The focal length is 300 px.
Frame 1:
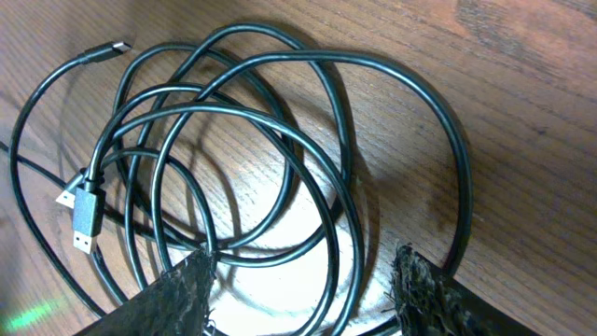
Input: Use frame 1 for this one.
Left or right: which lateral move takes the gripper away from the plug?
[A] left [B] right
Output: B
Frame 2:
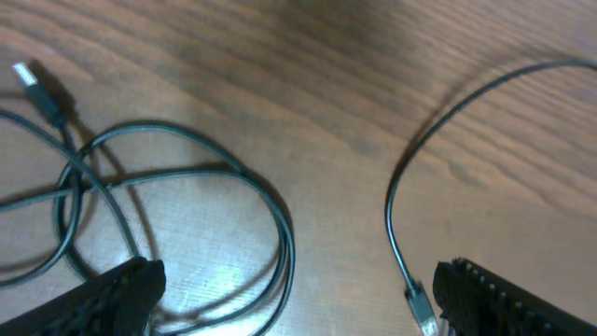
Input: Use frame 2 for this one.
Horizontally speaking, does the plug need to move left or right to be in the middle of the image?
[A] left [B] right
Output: B
